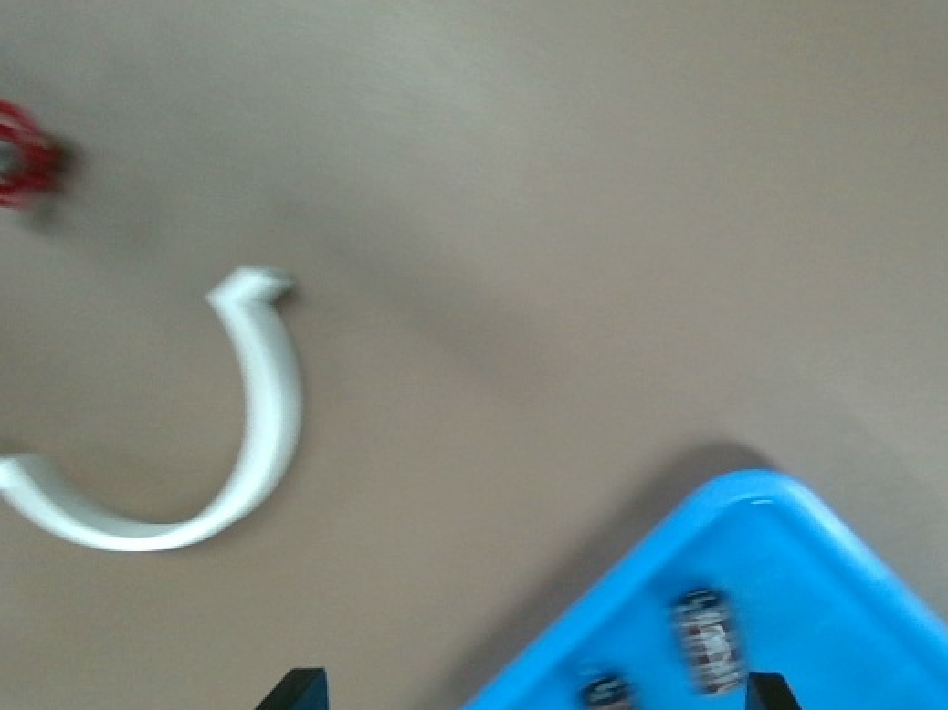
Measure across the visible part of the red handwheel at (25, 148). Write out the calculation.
True span ~ 4.4 cm
Edges: (25, 112), (25, 203)
Span in the image = 203 - 112 = 91 px
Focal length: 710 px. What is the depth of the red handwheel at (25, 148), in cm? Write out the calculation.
Depth = focal length * true span / span in the image = 710 * 4.4 / 91 = 34.3 cm
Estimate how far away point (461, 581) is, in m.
0.379
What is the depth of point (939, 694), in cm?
37.2
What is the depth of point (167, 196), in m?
0.350
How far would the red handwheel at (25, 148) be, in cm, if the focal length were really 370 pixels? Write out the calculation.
Depth = focal length * true span / span in the image = 370 * 4.4 / 91 = 17.9 cm
